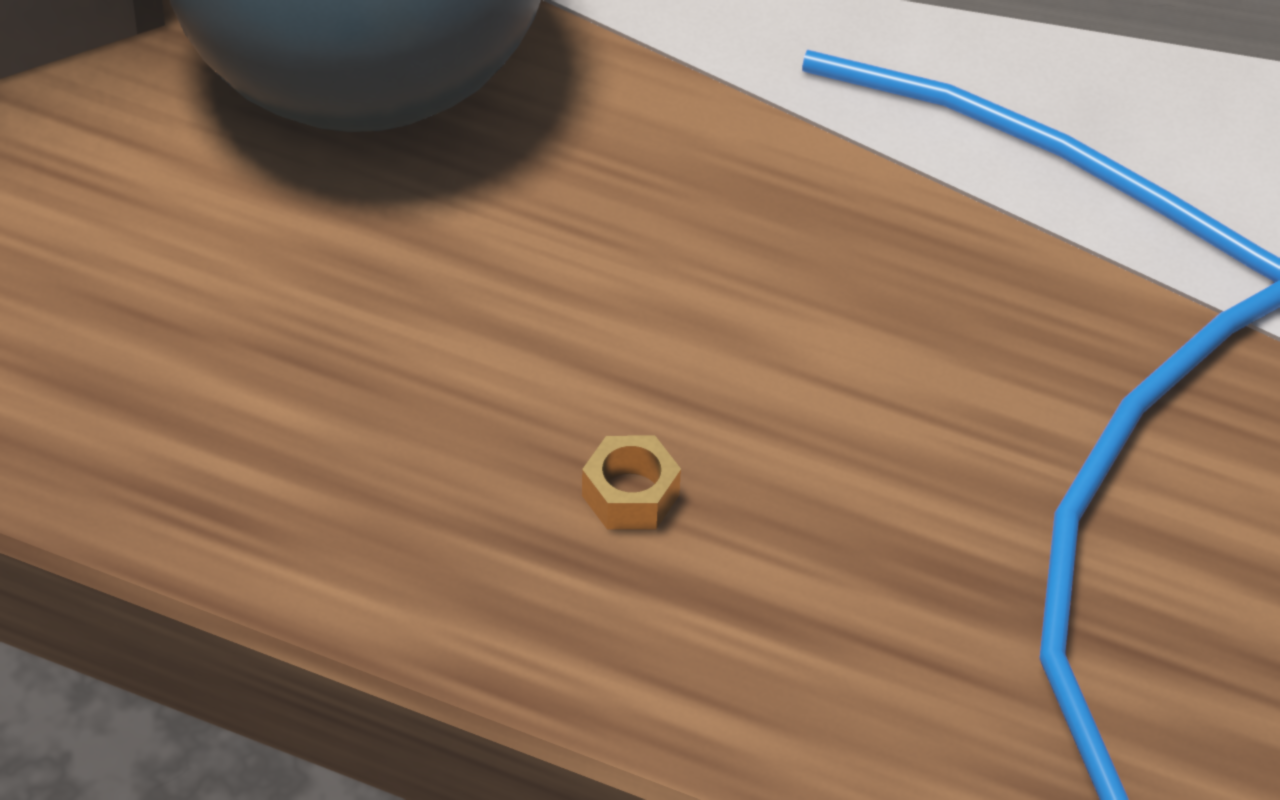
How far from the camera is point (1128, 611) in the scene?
0.487 meters

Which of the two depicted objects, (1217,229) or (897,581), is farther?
(1217,229)

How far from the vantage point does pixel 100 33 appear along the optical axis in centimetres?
55.3

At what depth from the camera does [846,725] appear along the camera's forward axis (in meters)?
0.473

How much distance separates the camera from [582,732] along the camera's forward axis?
1.545 ft

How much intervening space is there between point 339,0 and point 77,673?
874 millimetres

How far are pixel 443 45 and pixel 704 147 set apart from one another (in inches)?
2.19

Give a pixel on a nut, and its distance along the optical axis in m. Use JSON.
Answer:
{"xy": [631, 461], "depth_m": 0.499}

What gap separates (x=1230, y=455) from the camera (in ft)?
1.663

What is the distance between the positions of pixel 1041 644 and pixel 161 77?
181 mm

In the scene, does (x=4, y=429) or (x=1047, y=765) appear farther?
(x=4, y=429)

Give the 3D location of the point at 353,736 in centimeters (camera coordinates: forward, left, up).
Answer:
(48.7, 4.2, -5.0)

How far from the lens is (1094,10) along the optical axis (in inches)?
22.06

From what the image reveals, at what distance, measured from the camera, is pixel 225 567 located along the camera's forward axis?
48.8 centimetres

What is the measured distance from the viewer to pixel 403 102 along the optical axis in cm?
51.8

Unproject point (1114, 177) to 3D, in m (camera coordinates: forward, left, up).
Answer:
(0.538, -0.078, 0.036)

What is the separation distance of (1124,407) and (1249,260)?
4.0 centimetres

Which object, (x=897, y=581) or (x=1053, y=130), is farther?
(x=1053, y=130)
